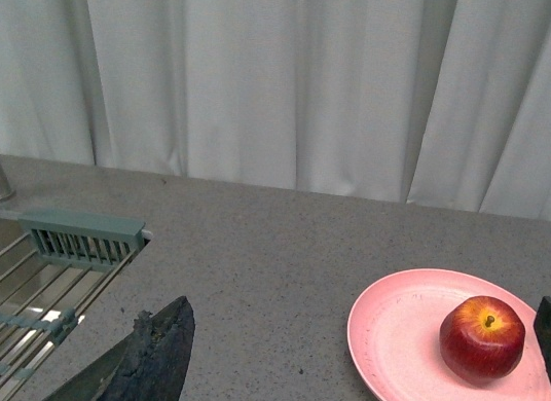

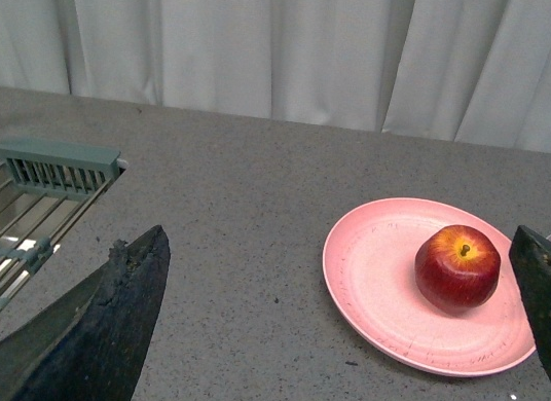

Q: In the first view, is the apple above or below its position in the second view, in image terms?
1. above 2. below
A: 2
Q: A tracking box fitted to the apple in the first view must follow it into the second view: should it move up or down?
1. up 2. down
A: 1
